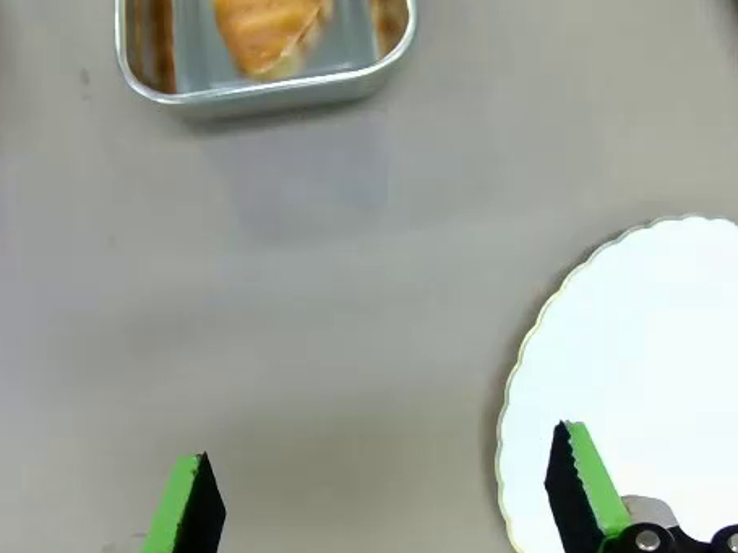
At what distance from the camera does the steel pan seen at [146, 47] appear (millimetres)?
255 mm

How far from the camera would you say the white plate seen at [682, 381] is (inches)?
10.4 in

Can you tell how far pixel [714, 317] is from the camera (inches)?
10.5 in

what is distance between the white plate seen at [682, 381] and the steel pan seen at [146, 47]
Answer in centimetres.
31.1 cm

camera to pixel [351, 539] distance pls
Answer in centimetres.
26.7 cm

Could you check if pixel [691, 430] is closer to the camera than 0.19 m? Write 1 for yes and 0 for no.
0

